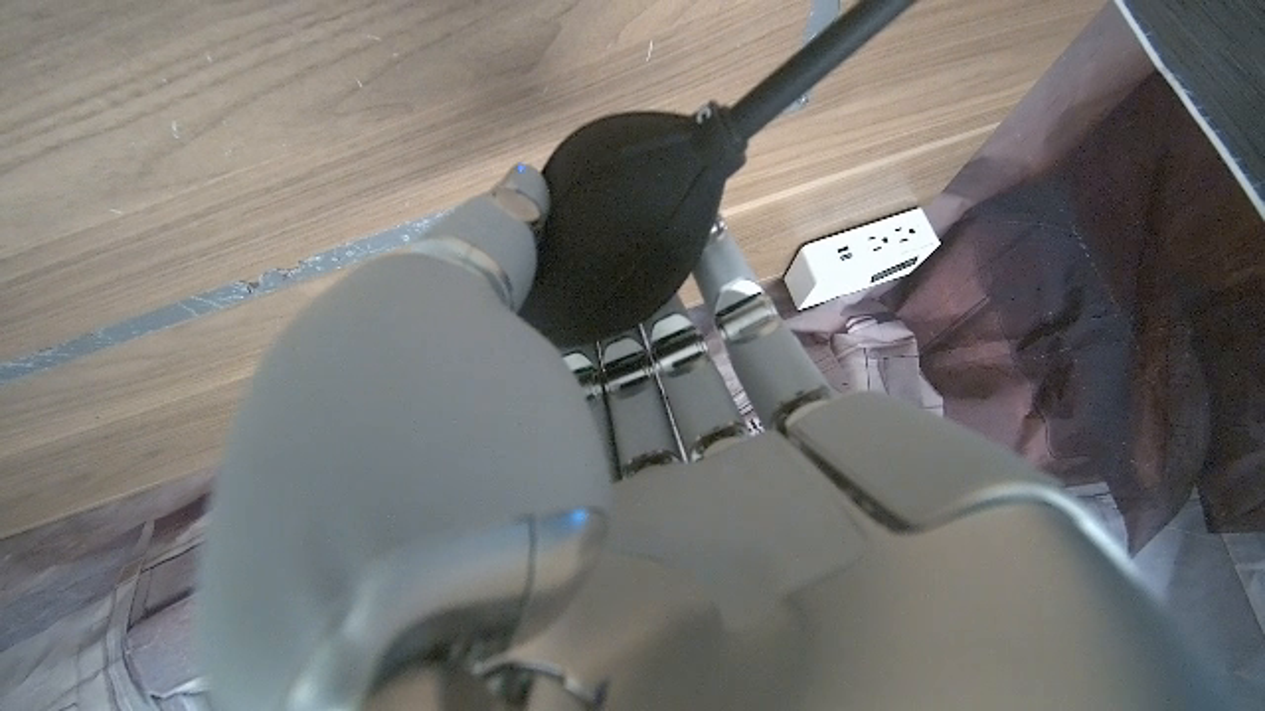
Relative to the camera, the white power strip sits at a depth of 472 mm.
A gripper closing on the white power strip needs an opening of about 67 mm.
